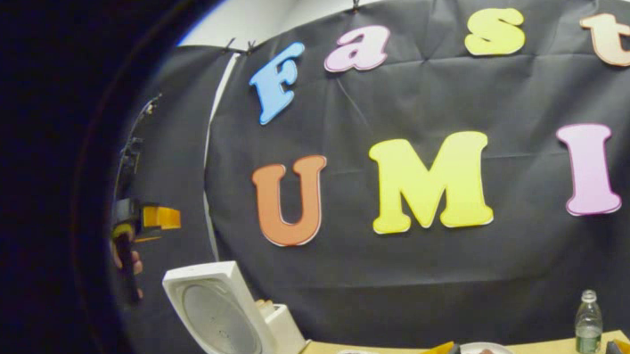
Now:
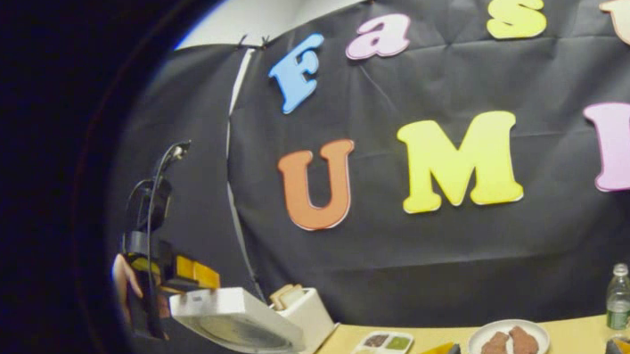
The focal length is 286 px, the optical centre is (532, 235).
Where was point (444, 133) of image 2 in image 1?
[415, 152]
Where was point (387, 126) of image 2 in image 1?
[359, 143]
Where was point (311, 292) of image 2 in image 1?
[282, 308]
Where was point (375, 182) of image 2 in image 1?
[346, 200]
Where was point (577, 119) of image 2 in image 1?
[551, 141]
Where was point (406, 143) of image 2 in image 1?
[378, 161]
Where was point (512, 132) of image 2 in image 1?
[484, 153]
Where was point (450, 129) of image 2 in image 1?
[422, 149]
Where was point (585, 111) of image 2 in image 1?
[559, 133]
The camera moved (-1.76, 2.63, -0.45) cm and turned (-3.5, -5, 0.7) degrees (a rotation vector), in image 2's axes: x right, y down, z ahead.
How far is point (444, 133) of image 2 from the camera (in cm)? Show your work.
Same point in image 1: (415, 152)
Lens distortion: too large to triangulate
Depth by eye: about 78.3 cm
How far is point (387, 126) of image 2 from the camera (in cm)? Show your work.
Same point in image 1: (359, 143)
Lens distortion: too large to triangulate
Depth by eye: about 74.4 cm
